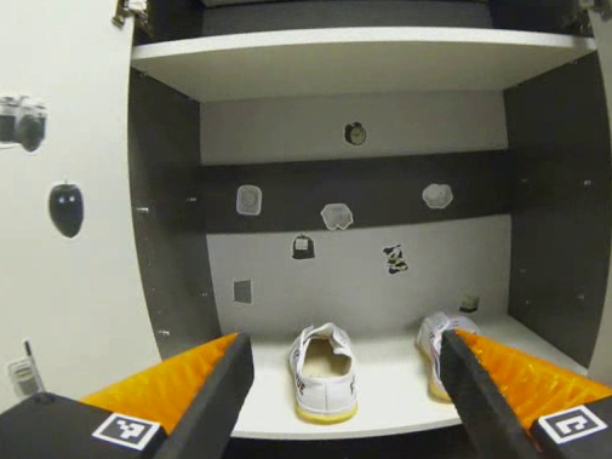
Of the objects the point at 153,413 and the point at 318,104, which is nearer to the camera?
the point at 153,413

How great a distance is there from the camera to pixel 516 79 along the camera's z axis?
16.74 inches

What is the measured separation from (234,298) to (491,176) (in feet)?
1.532

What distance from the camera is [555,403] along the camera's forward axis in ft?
0.275

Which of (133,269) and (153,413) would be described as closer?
(153,413)

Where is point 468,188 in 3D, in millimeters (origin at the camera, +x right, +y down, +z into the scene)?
(254, -67, 566)

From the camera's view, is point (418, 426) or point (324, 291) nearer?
point (418, 426)

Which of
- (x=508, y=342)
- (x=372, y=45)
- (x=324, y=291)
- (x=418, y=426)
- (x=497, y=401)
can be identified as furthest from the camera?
(x=324, y=291)

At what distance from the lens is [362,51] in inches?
13.01

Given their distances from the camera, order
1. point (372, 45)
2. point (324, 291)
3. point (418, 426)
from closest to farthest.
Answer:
point (372, 45) → point (418, 426) → point (324, 291)

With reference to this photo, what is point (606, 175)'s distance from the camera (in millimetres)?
302

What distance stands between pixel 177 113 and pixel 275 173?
17.8 cm

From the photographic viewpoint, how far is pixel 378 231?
0.585 m

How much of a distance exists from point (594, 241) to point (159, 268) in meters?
0.473

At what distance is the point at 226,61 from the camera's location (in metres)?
0.346

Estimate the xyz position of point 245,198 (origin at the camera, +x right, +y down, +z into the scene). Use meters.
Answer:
(-0.092, -0.052, 0.580)

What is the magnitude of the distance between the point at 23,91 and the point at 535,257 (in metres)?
0.607

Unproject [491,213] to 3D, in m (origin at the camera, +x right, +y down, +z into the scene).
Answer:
(0.296, -0.019, 0.573)

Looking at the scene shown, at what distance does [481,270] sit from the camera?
594 millimetres

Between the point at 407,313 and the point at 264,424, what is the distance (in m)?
0.322

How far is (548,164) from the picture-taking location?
0.421m

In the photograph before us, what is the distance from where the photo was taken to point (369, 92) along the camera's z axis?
0.532 m

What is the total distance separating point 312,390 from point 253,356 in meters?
0.191
